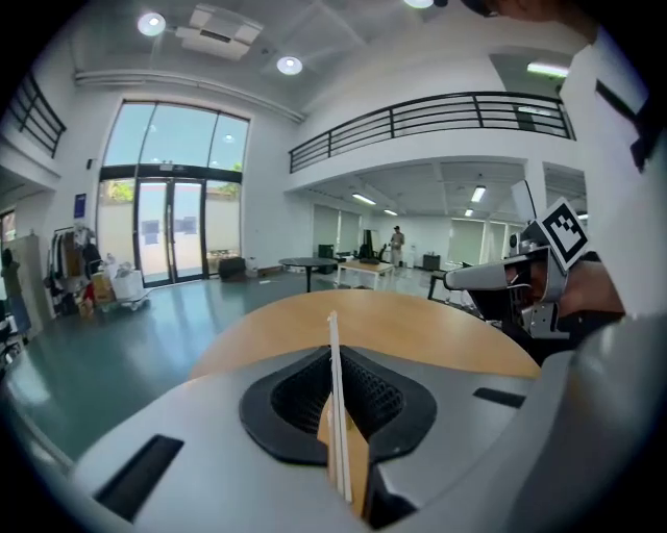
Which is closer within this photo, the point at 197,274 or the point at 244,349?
the point at 244,349

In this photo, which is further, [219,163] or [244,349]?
[219,163]

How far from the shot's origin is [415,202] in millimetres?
4533

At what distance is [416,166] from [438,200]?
2276 millimetres

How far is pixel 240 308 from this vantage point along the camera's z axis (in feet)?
6.890

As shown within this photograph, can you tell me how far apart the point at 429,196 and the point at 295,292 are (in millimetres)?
4323

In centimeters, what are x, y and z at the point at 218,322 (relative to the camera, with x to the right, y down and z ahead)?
(-141.8, 64.2, 169.2)

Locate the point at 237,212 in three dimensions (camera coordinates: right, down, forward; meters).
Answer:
(-2.324, -1.455, 3.442)

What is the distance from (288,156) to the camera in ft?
12.437

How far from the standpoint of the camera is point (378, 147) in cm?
219.0

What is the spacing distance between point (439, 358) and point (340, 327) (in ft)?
0.977

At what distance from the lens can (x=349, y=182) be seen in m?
3.597

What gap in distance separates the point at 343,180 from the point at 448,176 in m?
2.340

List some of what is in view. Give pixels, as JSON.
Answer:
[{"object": "card", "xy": [336, 406]}]

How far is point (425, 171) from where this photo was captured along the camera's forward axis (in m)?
2.466

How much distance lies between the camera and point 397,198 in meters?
4.537

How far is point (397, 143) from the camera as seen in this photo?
197.9 centimetres

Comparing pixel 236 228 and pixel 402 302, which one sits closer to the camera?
pixel 402 302
